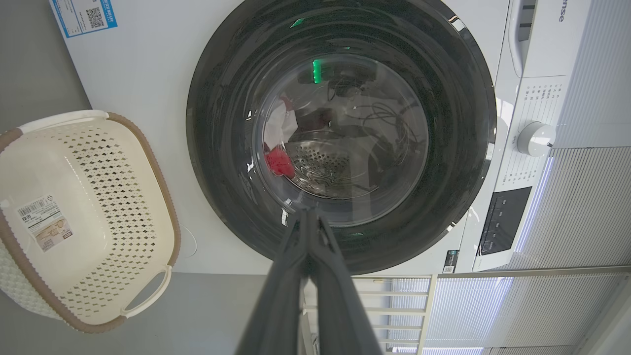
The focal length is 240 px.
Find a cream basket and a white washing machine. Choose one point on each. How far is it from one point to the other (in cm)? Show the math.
Cream basket: pixel (79, 216), depth ≈ 39.3 cm
White washing machine: pixel (148, 74), depth ≈ 36.8 cm
Gap across the image ≈ 26.8 cm
Depth gap = 39.3 − 36.8 = 2.5 cm
Distance = √(gap across the image² + depth gap²) = √(26.8² + 2.5²) = 26.9 cm
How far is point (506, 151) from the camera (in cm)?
37.2
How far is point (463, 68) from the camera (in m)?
0.30
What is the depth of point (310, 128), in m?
0.45
